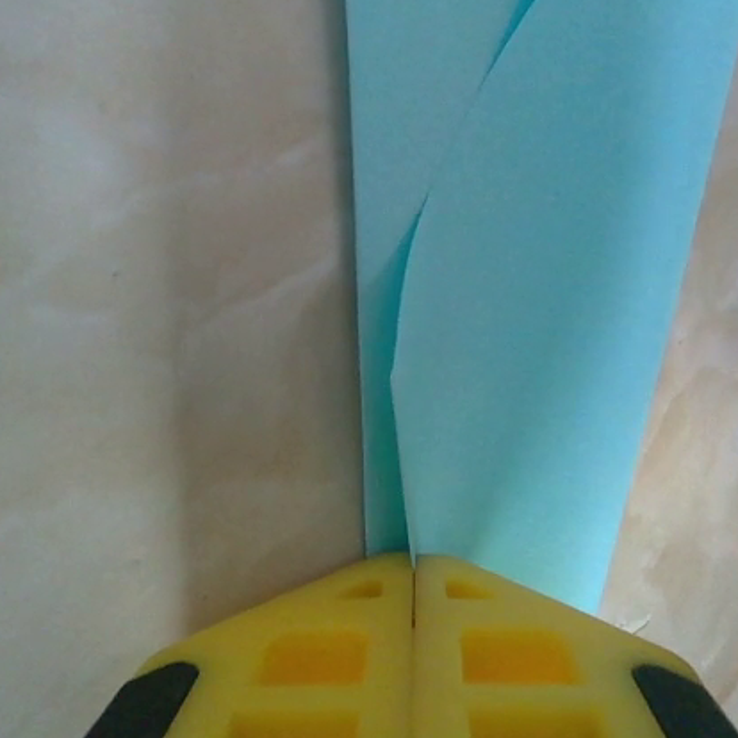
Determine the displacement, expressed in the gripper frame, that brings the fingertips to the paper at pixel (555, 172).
right by 1.9 centimetres, then up by 5.0 centimetres, then forward by 2.6 centimetres
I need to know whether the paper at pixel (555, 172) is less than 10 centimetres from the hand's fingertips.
yep
